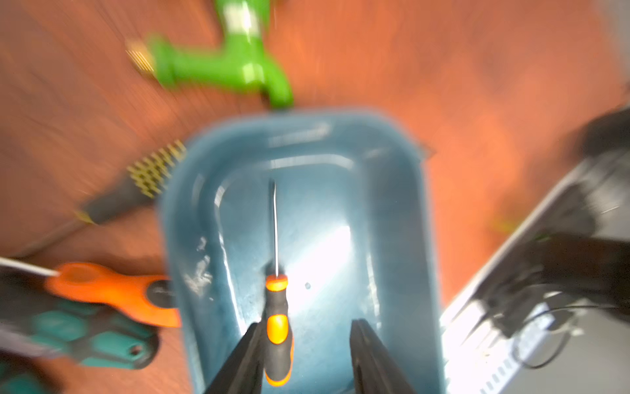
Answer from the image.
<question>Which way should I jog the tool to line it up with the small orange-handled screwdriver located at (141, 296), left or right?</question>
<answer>left</answer>
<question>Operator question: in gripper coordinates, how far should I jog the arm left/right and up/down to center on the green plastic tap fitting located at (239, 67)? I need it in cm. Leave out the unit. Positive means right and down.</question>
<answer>(-5.3, -9.7)</answer>
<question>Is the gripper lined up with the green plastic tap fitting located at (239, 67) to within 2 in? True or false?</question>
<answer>False.</answer>
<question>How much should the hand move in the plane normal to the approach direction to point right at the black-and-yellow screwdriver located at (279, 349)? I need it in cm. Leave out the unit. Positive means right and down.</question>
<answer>(-2.5, 9.1)</answer>
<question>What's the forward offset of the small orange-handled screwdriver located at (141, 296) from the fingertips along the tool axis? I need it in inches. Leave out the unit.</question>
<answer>1.9</answer>
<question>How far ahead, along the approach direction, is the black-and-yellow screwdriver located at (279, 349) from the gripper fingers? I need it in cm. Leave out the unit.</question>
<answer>4.5</answer>
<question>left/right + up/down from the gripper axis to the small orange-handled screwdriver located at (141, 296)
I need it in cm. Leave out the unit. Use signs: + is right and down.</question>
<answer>(-12.0, 3.9)</answer>
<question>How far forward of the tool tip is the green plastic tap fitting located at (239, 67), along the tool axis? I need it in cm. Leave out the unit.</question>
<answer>12.5</answer>
